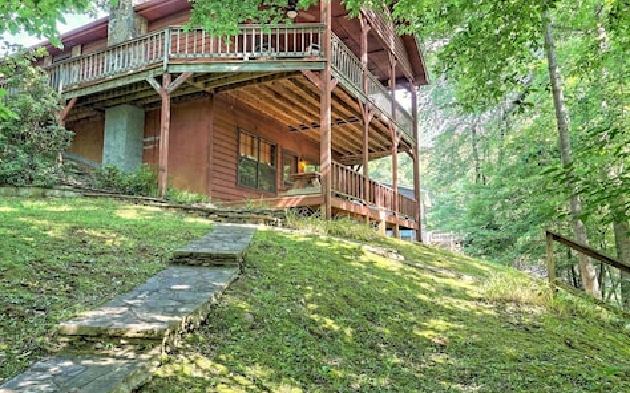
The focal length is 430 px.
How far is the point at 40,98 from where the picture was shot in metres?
9.02

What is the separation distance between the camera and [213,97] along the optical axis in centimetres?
1170

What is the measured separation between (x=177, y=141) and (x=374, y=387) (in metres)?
10.5

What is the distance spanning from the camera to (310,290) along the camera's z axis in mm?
4531

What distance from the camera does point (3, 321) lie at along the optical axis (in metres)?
2.86

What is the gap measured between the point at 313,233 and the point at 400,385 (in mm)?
4322

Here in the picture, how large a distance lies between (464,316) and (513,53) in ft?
9.11

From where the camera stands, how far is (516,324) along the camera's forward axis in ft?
15.6

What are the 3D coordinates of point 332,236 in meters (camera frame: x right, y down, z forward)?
(0.31, 0.71, 7.69)

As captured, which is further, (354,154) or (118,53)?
(354,154)

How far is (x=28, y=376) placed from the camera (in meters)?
2.33

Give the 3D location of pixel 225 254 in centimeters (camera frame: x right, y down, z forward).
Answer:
(-97, 62, 467)

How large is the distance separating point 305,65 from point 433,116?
60.7 ft

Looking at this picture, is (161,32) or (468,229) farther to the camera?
(468,229)

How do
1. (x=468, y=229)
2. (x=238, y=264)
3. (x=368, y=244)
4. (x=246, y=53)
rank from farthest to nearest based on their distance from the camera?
(x=468, y=229), (x=246, y=53), (x=368, y=244), (x=238, y=264)

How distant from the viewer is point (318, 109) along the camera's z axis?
44.2 feet

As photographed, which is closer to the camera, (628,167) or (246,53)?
(628,167)

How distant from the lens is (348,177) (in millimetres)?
10812

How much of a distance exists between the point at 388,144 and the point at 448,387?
47.8 ft

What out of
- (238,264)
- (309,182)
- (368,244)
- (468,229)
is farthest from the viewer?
(468,229)

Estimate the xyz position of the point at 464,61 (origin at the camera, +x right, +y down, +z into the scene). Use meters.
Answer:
(1.53, -1.39, 4.38)

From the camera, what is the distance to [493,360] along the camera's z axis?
3.74 meters

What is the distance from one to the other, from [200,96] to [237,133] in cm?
149
